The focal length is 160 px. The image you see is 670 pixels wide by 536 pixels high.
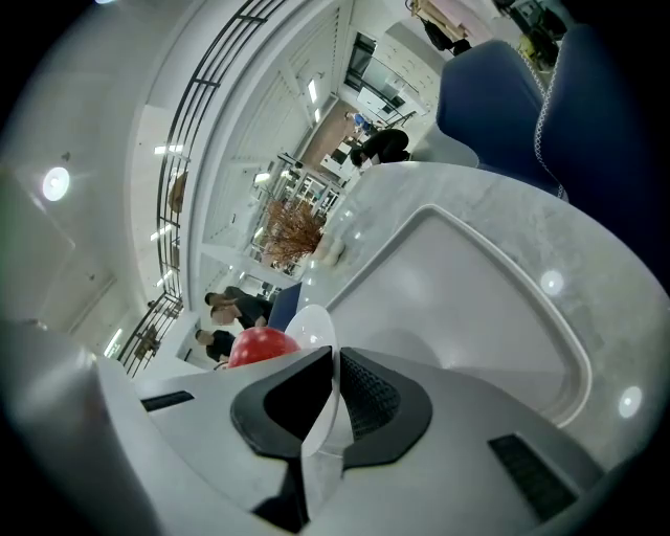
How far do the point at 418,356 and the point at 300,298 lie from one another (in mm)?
614

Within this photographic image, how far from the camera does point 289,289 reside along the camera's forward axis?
0.87m

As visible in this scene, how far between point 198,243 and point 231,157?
170.2 cm

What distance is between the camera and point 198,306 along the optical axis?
11.049ft

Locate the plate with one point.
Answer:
[312, 327]

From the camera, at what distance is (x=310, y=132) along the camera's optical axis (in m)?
4.88

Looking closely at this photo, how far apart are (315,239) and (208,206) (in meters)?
2.80

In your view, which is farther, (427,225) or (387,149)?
(387,149)

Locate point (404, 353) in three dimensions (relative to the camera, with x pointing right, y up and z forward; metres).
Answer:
(0.076, -0.092, 0.157)

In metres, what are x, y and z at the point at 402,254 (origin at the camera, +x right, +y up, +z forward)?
(0.098, 0.024, 0.224)

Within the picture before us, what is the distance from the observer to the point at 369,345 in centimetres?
20.8

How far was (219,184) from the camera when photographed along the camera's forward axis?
2.09 meters

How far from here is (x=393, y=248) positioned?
24.1cm

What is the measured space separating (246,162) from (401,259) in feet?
12.46

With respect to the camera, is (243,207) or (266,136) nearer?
(243,207)

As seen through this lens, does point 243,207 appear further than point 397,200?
Yes

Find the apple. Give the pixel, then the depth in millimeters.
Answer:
[262, 345], 128 millimeters

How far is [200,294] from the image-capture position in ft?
10.84

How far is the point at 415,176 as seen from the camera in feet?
1.00
